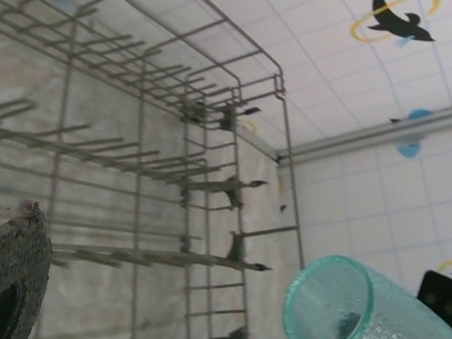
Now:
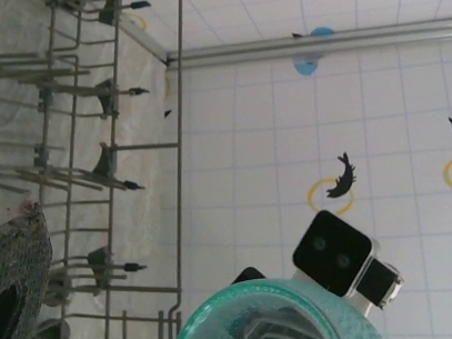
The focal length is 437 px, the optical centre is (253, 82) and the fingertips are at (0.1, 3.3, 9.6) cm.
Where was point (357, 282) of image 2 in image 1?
out of view
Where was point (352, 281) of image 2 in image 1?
out of view
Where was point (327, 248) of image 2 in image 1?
[436, 301]
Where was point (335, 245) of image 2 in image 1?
[443, 298]
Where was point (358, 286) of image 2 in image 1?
out of view
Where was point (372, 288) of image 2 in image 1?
out of view
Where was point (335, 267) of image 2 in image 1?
[445, 314]
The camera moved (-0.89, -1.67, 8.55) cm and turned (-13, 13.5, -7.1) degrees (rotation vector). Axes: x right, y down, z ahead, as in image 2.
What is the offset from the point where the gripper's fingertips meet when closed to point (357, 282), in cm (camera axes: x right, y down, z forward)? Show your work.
Match in image 1: out of view, so can't triangulate
Depth by eye ≈ 26.0 cm
Right of the camera ≈ 6.3 cm
Down from the camera ≈ 12.0 cm
Offset = (right, down, depth) − fingertips = (6.3, 12.0, 26.0) − (0.1, 3.3, 9.6) = (6.2, 8.7, 16.4) cm
Between the fingers? no
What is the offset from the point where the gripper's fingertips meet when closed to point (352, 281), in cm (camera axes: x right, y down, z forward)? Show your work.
Match in image 1: out of view, so can't triangulate
Depth by eye ≈ 25.9 cm
Right of the camera ≈ 6.0 cm
Down from the camera ≈ 11.9 cm
Offset = (right, down, depth) − fingertips = (6.0, 11.9, 25.9) − (0.1, 3.3, 9.6) = (5.9, 8.6, 16.3) cm
Between the fingers? no
